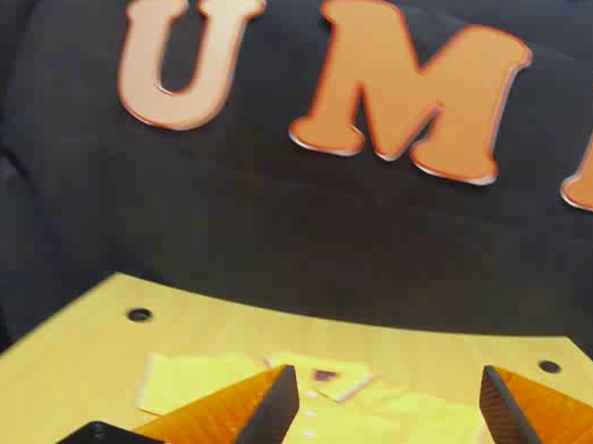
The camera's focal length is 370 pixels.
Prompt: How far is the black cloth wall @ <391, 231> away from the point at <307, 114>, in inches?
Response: Estimated: 11.1 in.

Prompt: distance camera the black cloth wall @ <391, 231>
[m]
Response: The camera is 0.647 m from the black cloth wall @ <391, 231>.

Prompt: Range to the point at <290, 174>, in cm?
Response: It's 66.5 cm away.

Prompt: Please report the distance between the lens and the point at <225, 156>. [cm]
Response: 68.8 cm.

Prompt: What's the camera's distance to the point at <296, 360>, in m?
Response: 0.624 m or so.

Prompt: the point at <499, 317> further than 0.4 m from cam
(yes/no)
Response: Yes.

